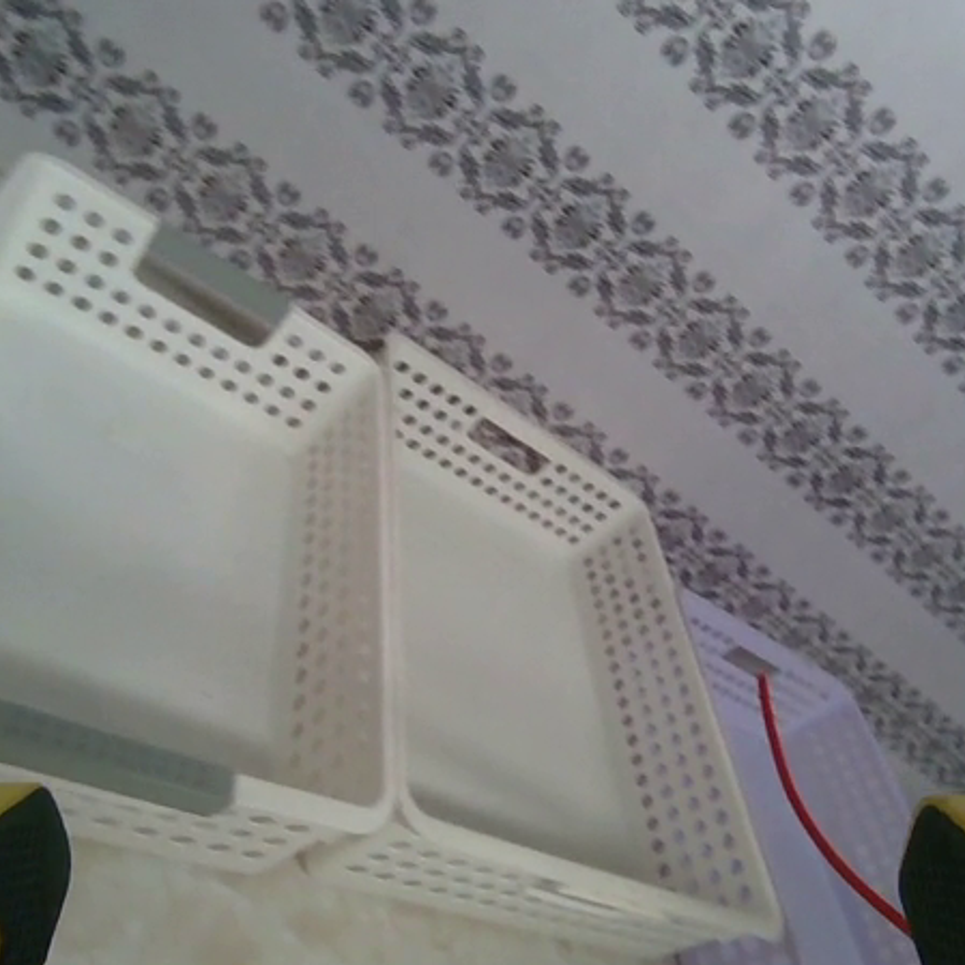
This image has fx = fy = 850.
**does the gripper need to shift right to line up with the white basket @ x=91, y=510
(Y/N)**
N

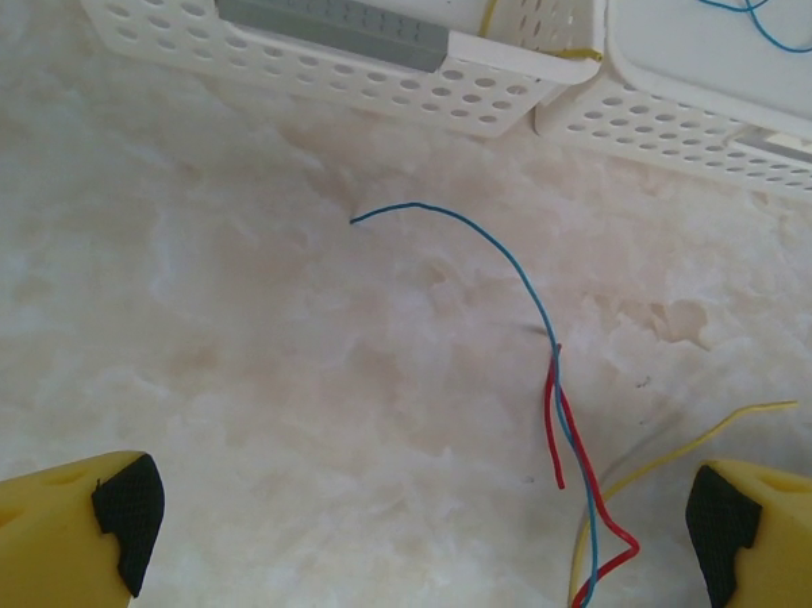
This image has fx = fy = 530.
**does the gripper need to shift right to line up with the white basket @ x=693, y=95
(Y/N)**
Y

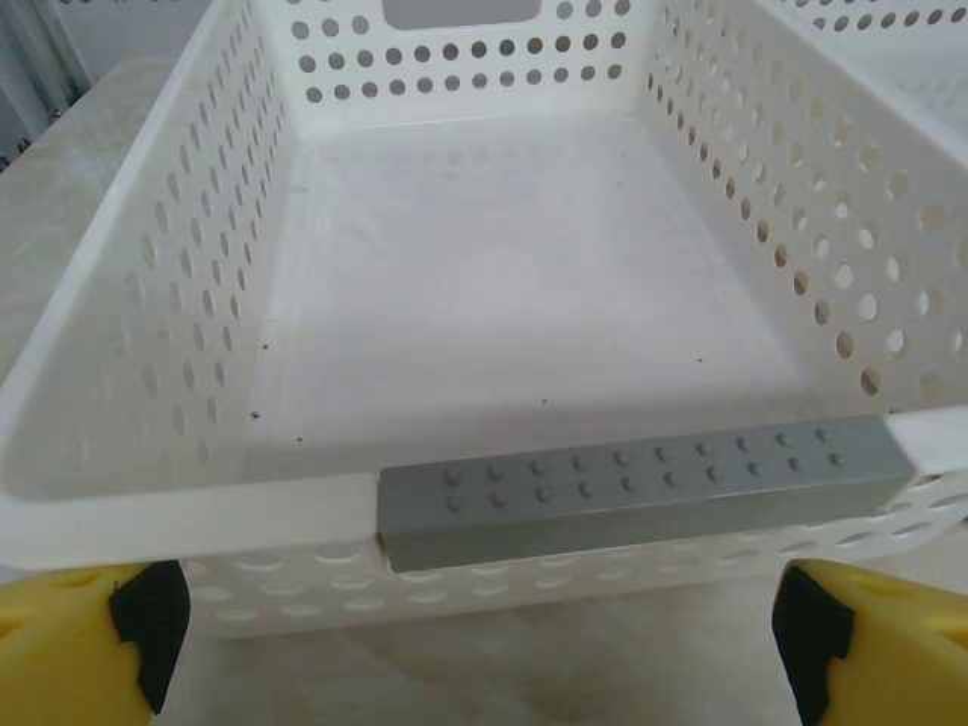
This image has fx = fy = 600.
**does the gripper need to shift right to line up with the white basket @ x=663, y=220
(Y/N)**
Y

